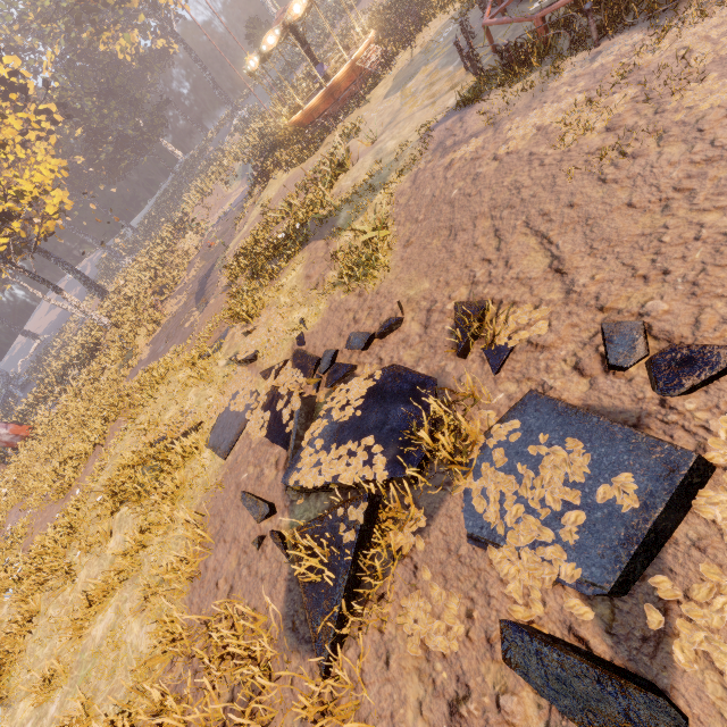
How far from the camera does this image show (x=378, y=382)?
591 cm

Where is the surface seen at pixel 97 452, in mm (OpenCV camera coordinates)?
(-9910, 3317, 13523)

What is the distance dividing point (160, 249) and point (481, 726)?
138 feet

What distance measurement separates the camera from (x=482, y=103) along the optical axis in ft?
29.1

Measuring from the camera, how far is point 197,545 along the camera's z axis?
253 inches

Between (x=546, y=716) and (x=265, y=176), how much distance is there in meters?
25.6

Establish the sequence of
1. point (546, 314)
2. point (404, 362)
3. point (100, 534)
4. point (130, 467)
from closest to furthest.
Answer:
point (546, 314) < point (404, 362) < point (100, 534) < point (130, 467)

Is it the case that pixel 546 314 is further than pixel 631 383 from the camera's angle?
Yes

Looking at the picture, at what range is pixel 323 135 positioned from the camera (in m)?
20.0

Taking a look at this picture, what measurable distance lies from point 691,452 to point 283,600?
477 cm

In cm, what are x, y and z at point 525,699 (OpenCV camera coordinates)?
(126, 261, 282)

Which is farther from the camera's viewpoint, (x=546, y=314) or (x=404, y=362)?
(x=404, y=362)

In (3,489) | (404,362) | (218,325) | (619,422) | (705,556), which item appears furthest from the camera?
(3,489)

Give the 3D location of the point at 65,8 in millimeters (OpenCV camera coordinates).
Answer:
(-35760, -42572, 43594)

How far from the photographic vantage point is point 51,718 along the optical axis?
655 cm

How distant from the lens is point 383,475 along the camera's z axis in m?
4.62

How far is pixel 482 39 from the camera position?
12531 mm

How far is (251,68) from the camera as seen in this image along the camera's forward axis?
72.8ft

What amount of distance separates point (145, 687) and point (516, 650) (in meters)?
5.11

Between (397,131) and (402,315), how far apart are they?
30.0 ft

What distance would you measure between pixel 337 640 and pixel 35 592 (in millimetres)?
9181

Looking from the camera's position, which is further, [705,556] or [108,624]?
[108,624]

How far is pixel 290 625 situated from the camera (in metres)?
4.51
